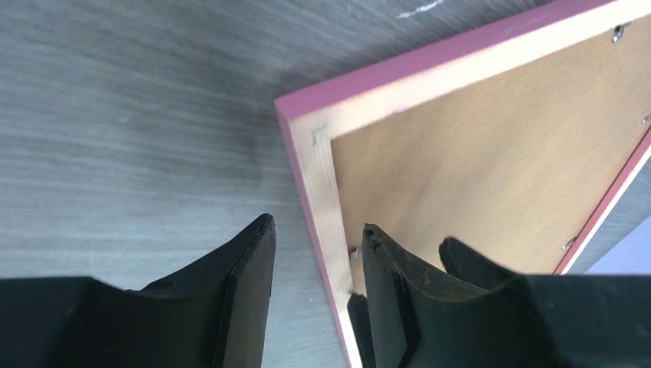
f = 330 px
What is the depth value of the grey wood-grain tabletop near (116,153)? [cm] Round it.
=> 12 centimeters
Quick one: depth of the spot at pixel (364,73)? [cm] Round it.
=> 14 centimeters
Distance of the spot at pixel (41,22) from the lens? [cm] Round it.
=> 9 centimeters
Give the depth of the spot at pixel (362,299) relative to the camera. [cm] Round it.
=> 22 centimeters
